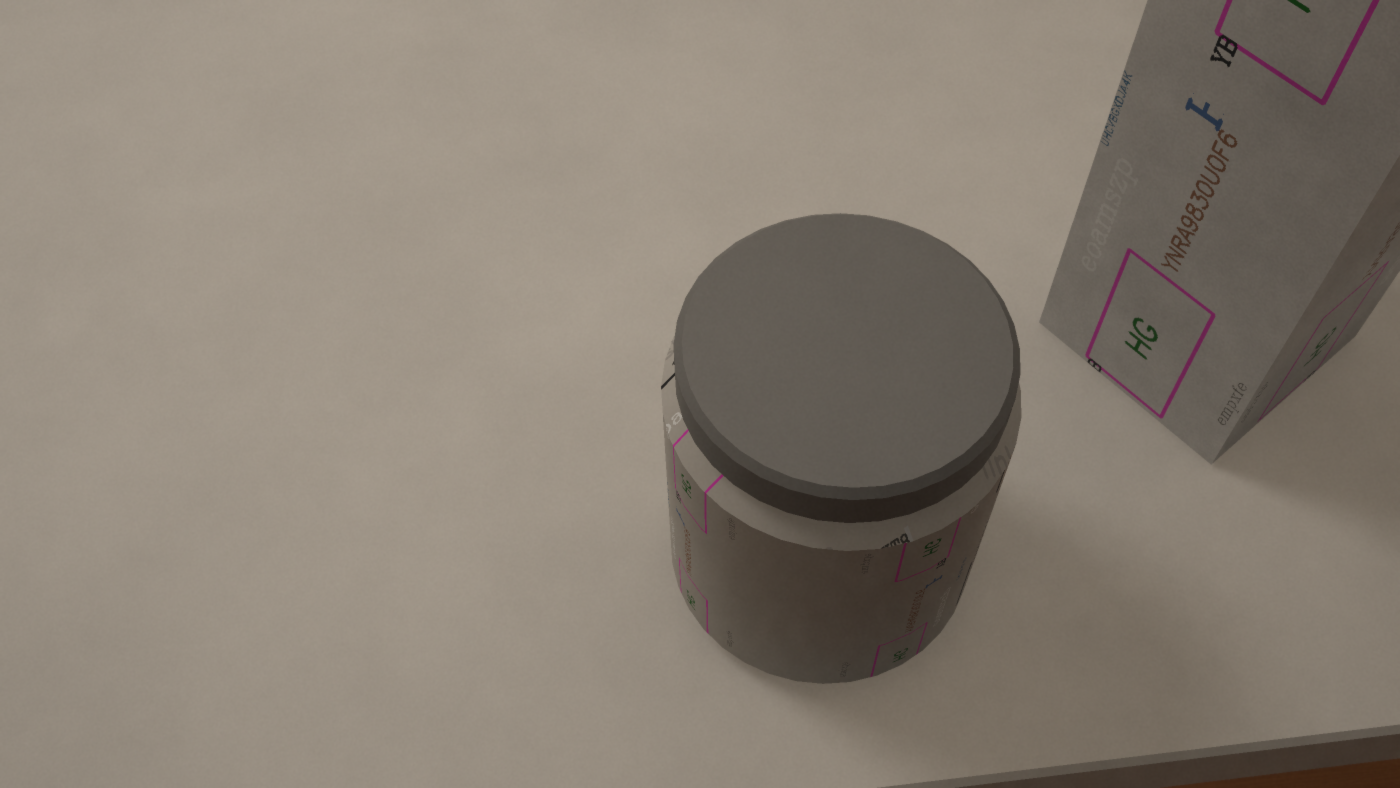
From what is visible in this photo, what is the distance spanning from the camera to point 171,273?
47.5cm

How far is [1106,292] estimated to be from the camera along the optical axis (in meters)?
0.422

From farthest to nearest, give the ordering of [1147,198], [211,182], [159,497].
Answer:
[211,182], [159,497], [1147,198]

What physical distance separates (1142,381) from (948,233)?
0.088 metres

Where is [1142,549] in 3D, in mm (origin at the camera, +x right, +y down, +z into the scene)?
(132, 47, 415)

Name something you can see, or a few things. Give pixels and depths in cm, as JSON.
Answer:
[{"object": "jar", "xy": [835, 442], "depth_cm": 30.9}]

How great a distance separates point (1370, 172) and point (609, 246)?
0.803 ft

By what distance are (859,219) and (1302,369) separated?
0.171 m

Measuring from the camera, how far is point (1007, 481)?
1.405 feet

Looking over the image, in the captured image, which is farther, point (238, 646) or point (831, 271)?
point (238, 646)

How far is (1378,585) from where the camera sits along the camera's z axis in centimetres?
40.8

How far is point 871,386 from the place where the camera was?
0.317 metres

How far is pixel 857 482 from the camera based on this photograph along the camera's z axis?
30.3 cm

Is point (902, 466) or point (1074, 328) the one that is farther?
point (1074, 328)

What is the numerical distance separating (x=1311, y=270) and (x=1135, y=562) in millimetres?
105

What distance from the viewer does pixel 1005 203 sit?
48.8cm

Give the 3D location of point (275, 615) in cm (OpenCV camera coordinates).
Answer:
(-12.4, 6.5, 40.7)

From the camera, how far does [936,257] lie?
33.6 cm
